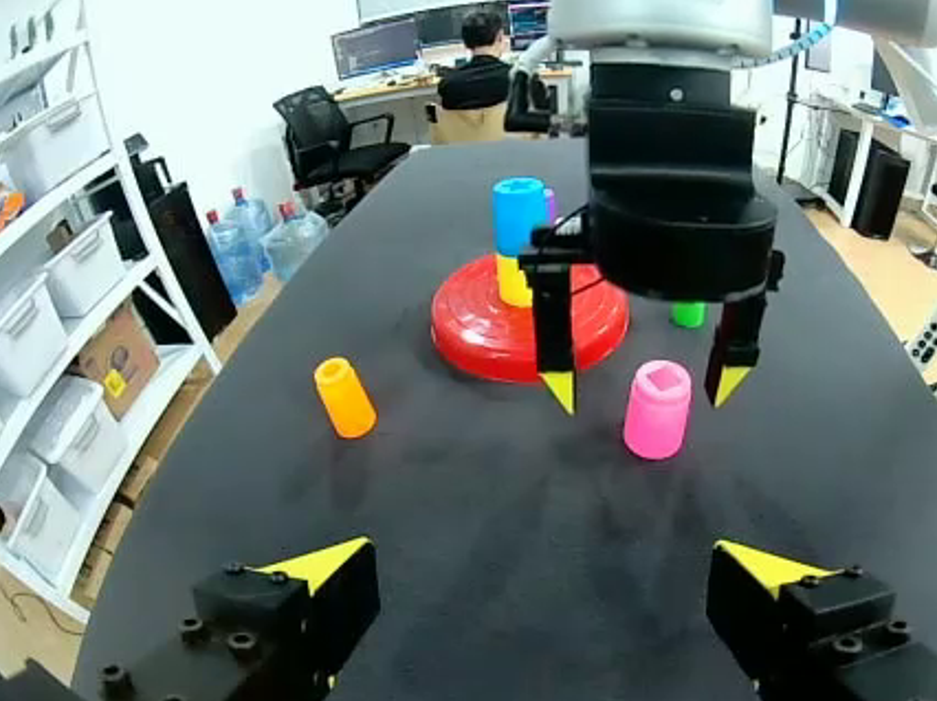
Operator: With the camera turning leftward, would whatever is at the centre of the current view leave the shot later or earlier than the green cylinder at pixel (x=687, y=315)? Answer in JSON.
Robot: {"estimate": "later"}
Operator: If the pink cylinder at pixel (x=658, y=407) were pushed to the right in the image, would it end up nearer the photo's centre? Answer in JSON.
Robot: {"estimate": "no"}
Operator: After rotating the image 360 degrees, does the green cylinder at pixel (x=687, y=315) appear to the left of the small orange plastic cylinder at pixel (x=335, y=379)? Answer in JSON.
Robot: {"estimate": "no"}
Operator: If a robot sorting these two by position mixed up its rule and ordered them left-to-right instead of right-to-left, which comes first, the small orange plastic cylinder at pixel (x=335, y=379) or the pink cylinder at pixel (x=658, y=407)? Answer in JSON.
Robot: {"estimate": "the small orange plastic cylinder"}
